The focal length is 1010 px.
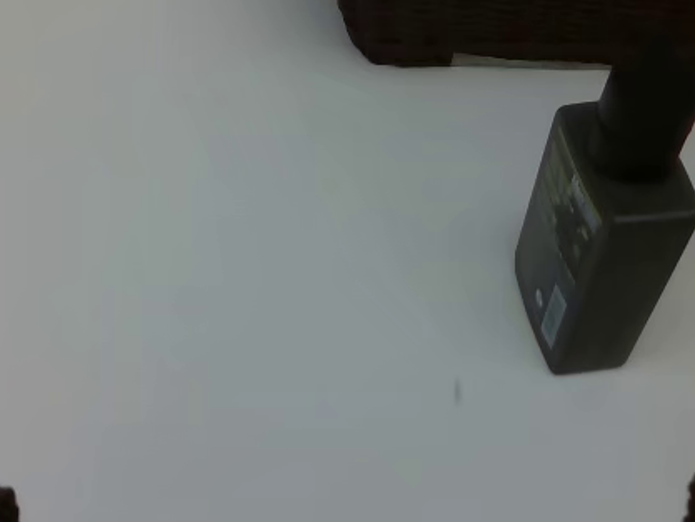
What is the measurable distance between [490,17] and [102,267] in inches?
9.05

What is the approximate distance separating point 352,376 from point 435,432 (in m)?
0.043

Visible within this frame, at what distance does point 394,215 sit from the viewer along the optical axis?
493mm

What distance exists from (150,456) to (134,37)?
26.6 centimetres

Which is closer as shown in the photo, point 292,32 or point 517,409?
point 517,409

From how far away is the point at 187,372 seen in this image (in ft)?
1.412

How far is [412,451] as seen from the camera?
412mm

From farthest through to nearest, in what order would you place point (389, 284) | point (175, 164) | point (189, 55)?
point (189, 55) > point (175, 164) > point (389, 284)

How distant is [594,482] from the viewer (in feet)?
1.338

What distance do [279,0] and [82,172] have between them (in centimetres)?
17.2

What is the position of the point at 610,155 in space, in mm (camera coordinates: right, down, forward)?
(93, -37, 362)

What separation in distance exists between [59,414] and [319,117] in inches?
8.30

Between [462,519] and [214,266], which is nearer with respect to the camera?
[462,519]

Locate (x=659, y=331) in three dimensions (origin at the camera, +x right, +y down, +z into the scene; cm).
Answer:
(13.8, 3.1, 45.6)

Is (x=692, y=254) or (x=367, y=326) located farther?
(x=692, y=254)

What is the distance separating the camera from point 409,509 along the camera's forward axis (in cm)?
39.6

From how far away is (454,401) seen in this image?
1.404ft

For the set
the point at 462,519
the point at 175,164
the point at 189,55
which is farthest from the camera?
the point at 189,55

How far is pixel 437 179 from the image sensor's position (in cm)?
51.0

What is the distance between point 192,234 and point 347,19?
0.155 metres

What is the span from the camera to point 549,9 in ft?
1.670

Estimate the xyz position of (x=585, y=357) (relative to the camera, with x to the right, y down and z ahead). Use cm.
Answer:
(10.0, 4.0, 43.0)

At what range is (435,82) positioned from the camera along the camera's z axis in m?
0.557
